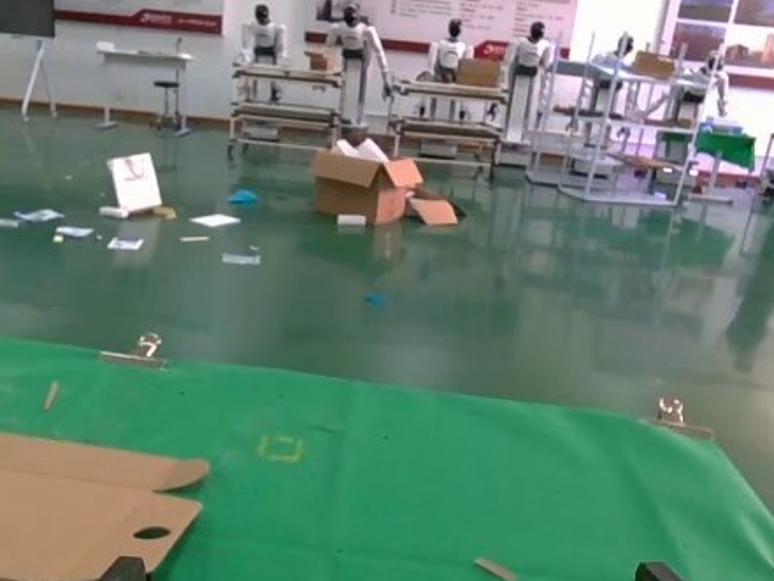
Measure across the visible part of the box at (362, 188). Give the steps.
Actual size ≈ 57.2 cm
Endpoints: (314, 183), (405, 193)
Size in the image = √((405 - 314)² + (193 - 183)²) = 92 px
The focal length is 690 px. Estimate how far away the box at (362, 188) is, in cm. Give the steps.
Distance = focal length · actual size / size in the image = 690 · 57.2 / 92 = 429.0 cm
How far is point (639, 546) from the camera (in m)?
0.540
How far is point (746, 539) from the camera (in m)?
0.557
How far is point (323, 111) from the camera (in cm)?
595.4
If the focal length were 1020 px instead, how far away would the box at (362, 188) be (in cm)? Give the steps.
Distance = focal length · actual size / size in the image = 1020 · 57.2 / 92 = 634.2 cm
